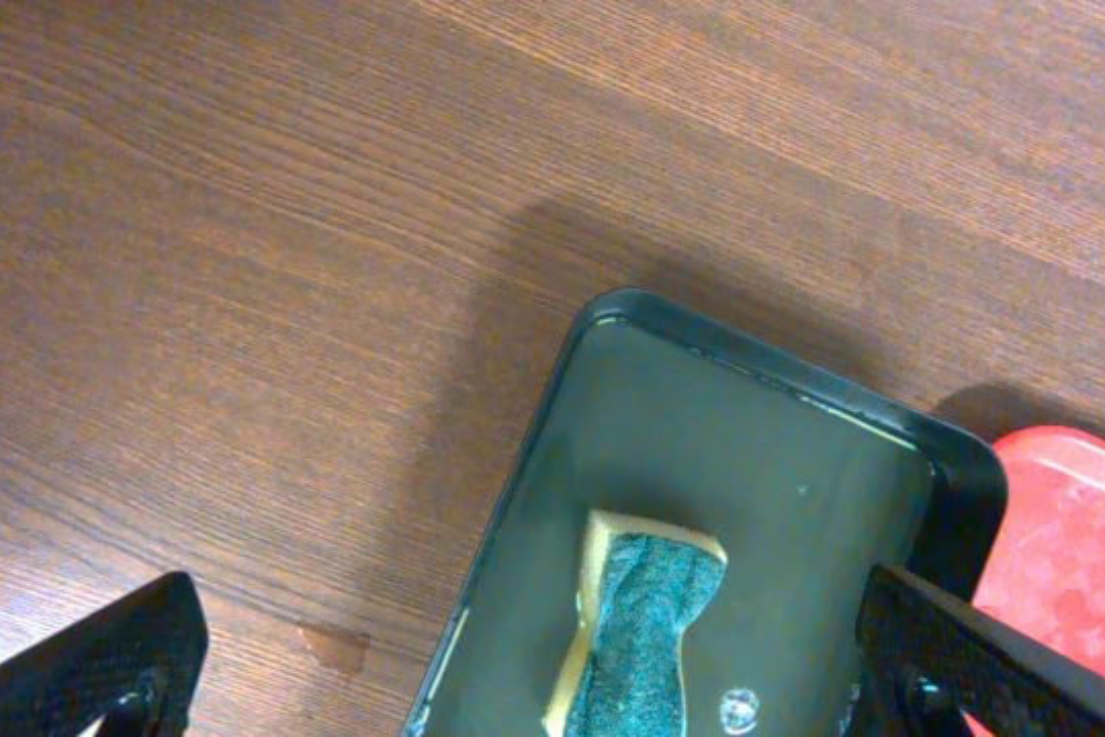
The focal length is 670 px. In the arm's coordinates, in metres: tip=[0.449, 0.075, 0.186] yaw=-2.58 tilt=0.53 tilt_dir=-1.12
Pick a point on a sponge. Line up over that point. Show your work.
Sponge: pixel (653, 564)
Going straight down, the gripper lands at: (505, 479)
Gap right in the picture: about 0.058 m
Gap up in the picture: about -0.030 m
Picture right, in the arm's axes = (cos(yaw), sin(yaw)) = (cos(-2.58), sin(-2.58)) = (-0.846, -0.533)
Picture up, in the arm's axes = (-sin(yaw), cos(yaw)) = (0.533, -0.846)
Move = gap right * picture right + gap up * picture up = 0.058 * (-0.846, -0.533) + (-0.030) * (0.533, -0.846) = (-0.065, -0.006) m
Target = tip + move = (0.449, 0.075) + (-0.065, -0.006) = (0.384, 0.069) m
Length of the move = sqrt((-0.065)^2 + (-0.006)^2) = 0.065 m
Already lined up (within 0.02 m)? 0.065 >= 0.02, so no
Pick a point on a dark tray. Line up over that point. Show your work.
Dark tray: pixel (700, 432)
Going straight down, the gripper lands at: (505, 479)
Gap right in the picture: about 0.086 m
Gap up in the picture: about 0.020 m
Picture right, in the arm's axes = (cos(yaw), sin(yaw)) = (cos(-2.58), sin(-2.58)) = (-0.846, -0.533)
Picture up, in the arm's axes = (-sin(yaw), cos(yaw)) = (0.533, -0.846)
Move = gap right * picture right + gap up * picture up = 0.086 * (-0.846, -0.533) + 0.020 * (0.533, -0.846) = (-0.062, -0.063) m
Target = tip + move = (0.449, 0.075) + (-0.062, -0.063) = (0.387, 0.012) m
Length of the move = sqrt((-0.062)^2 + (-0.063)^2) = 0.088 m
Already lined up (within 0.02 m)? 0.088 >= 0.02, so no
